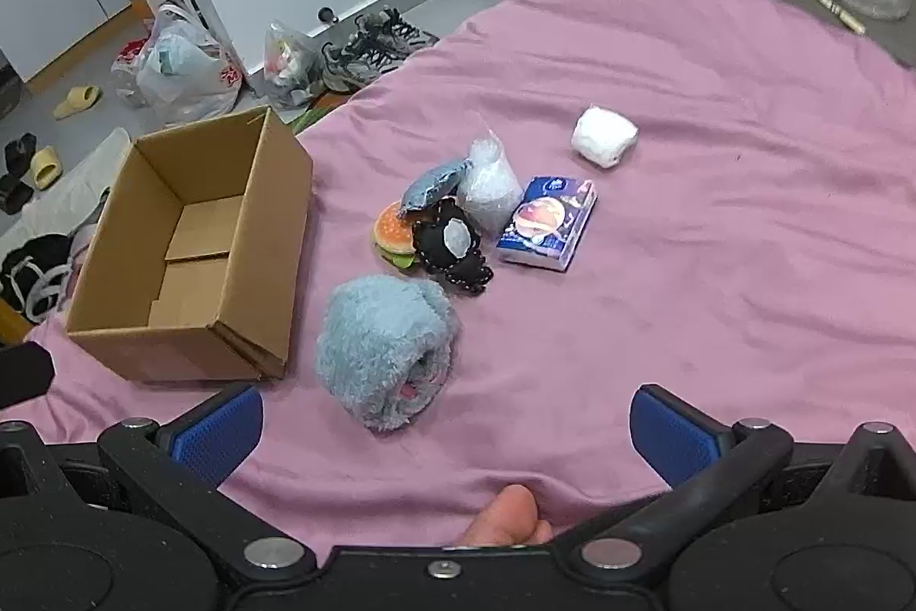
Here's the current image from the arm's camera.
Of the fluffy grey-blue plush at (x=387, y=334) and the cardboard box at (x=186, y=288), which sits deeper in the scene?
cardboard box
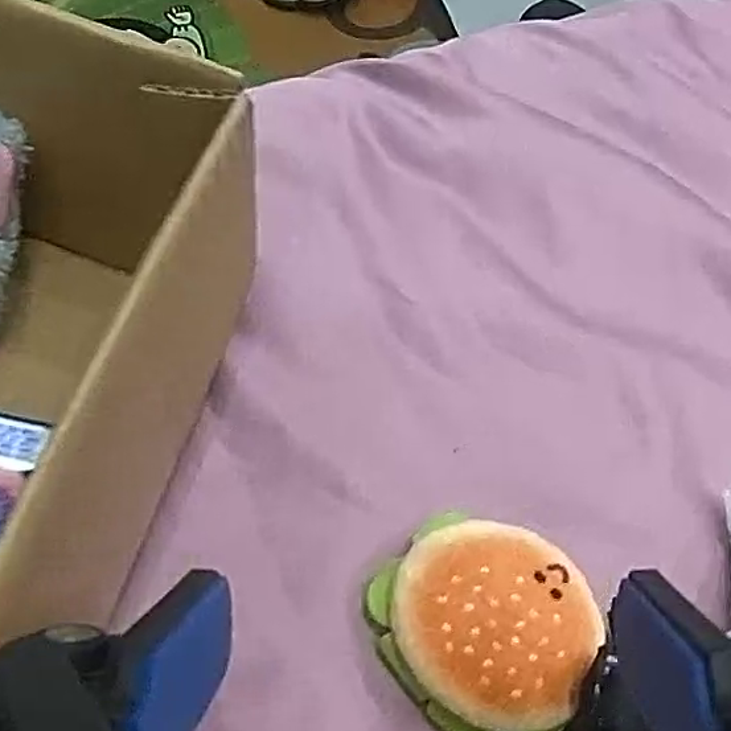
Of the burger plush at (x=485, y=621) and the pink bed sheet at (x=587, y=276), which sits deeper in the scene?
pink bed sheet
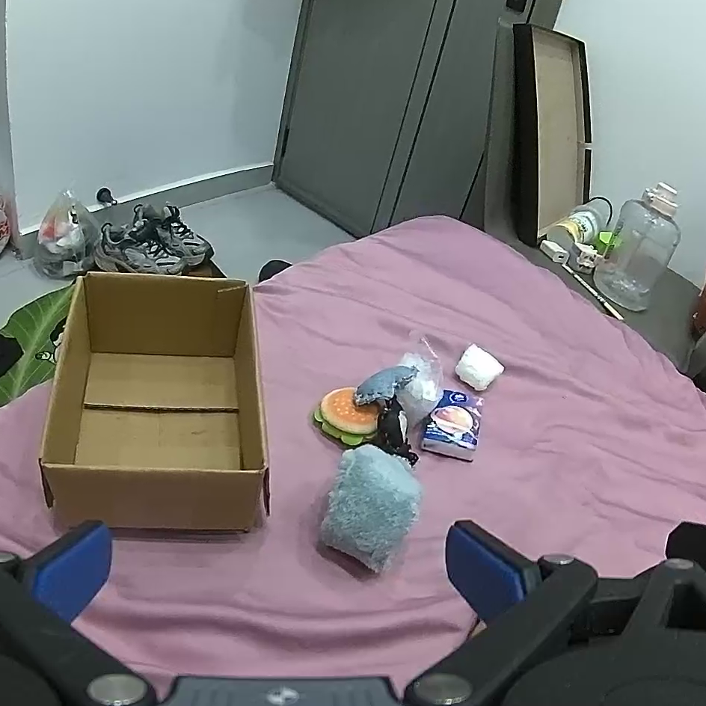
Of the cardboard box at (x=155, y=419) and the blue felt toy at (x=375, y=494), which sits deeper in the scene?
cardboard box
